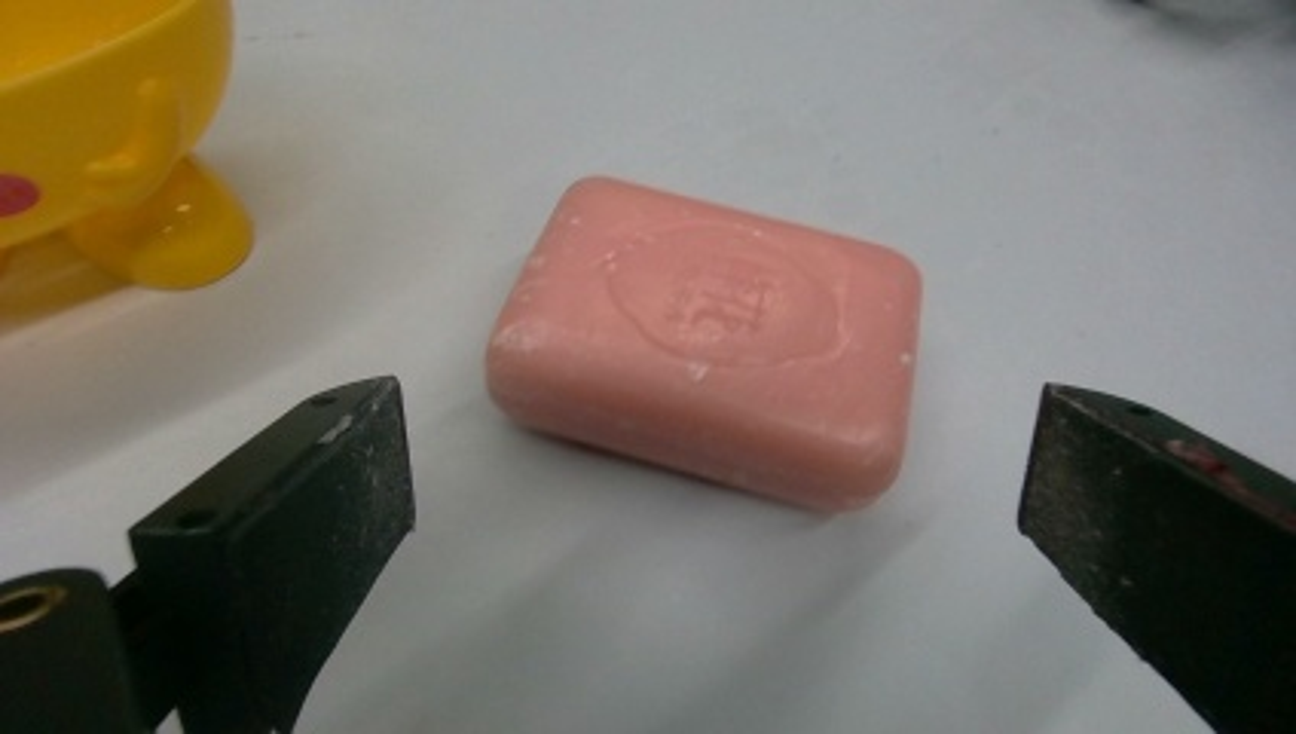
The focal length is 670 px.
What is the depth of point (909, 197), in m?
0.182
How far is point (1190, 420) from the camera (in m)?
0.148
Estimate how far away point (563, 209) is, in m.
0.133
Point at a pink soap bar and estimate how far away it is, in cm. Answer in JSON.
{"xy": [704, 341], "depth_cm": 11.7}
